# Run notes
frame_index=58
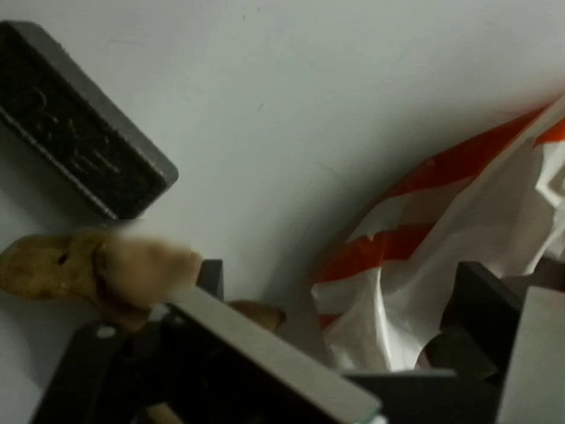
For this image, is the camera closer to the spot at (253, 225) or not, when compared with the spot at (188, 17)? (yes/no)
No
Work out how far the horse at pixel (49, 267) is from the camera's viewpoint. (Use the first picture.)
~25.3 centimetres
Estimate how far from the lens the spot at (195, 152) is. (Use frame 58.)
~27.5 centimetres
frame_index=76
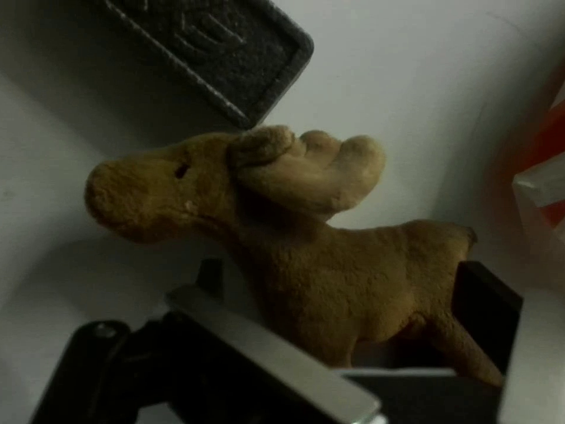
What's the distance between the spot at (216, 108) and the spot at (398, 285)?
~10.8 centimetres
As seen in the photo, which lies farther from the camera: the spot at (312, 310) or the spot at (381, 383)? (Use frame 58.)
The spot at (312, 310)
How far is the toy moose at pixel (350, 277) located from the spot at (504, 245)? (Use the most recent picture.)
~10.7 centimetres
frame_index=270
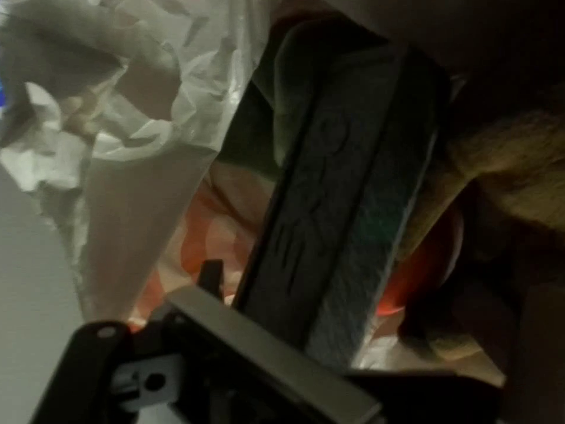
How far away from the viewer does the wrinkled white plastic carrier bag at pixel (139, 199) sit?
~24.0 centimetres
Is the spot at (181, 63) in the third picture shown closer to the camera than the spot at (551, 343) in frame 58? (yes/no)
No
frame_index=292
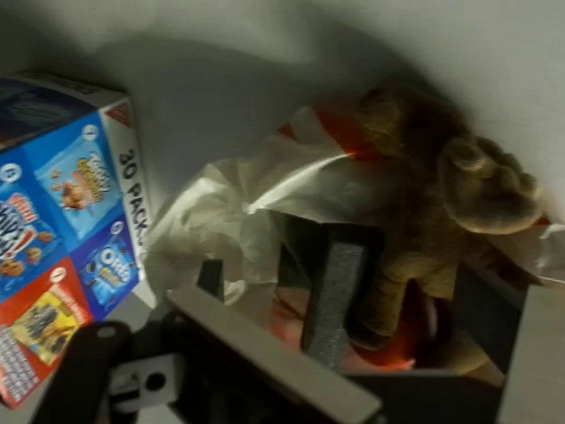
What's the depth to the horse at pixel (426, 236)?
~27.7 centimetres
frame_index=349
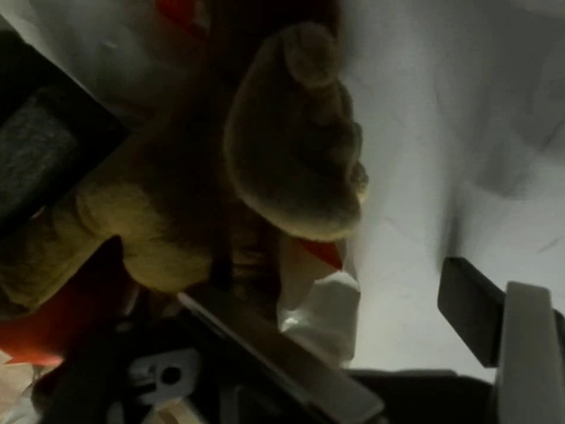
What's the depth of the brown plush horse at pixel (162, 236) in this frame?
~14.1 centimetres
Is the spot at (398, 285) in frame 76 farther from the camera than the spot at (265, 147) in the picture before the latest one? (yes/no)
No
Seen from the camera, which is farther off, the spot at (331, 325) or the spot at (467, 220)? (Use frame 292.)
The spot at (331, 325)
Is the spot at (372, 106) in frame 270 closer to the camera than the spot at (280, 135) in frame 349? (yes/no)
No
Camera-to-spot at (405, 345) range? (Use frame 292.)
~33.7 centimetres
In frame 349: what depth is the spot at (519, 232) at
~15.9 centimetres
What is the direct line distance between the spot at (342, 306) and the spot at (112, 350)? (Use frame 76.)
~10.2 centimetres
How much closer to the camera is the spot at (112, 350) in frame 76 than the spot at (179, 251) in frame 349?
4.6 centimetres
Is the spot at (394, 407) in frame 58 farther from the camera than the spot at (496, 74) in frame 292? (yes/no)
No
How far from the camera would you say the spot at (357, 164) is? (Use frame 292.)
~31.5 centimetres
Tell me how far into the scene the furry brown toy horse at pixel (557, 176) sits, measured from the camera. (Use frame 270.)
~15.4 centimetres
